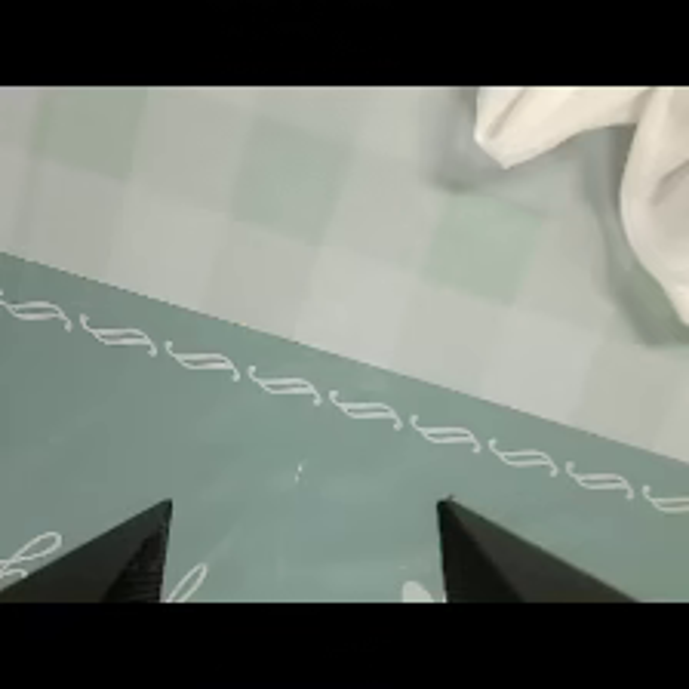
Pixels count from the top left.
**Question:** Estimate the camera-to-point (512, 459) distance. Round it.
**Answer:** Roughly 12in.

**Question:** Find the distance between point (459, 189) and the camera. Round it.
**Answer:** Roughly 11in.

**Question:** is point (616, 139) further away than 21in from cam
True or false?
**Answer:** False.

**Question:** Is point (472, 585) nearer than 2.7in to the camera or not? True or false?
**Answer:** False.

